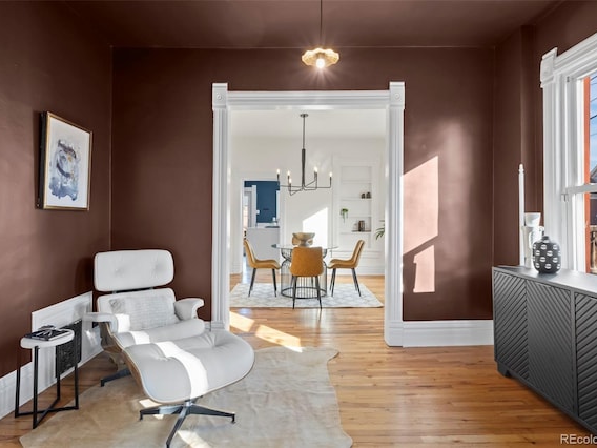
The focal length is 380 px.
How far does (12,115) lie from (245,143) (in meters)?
5.71

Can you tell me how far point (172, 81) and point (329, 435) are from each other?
10.4 ft

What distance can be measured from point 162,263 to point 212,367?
1347 millimetres

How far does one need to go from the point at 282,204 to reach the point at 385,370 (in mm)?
5203

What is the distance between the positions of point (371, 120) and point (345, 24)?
3250 mm

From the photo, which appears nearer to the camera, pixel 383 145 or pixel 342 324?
pixel 342 324

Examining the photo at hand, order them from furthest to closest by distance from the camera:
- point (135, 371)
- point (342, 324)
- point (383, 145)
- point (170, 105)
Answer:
point (383, 145) > point (342, 324) > point (170, 105) > point (135, 371)

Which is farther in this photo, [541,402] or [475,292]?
[475,292]

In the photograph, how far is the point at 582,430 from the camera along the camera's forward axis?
2143 millimetres

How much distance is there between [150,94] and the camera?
11.5 ft

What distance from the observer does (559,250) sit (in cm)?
255

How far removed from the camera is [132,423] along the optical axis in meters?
2.13

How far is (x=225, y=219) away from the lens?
3522 mm

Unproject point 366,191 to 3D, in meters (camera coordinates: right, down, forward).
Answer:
(1.43, -0.68, 8.00)

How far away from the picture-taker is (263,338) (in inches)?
146

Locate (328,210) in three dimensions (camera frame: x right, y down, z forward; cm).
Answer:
(63, -28, 795)

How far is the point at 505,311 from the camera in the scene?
2.79m

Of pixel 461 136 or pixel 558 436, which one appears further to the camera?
pixel 461 136

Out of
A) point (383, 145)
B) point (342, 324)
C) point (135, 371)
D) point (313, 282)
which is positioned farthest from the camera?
point (383, 145)

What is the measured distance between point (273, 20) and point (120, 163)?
1876mm

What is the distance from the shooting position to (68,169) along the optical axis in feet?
9.17

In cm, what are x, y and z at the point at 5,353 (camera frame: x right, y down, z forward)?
(-177, 78, 225)

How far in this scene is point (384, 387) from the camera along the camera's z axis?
2659 millimetres
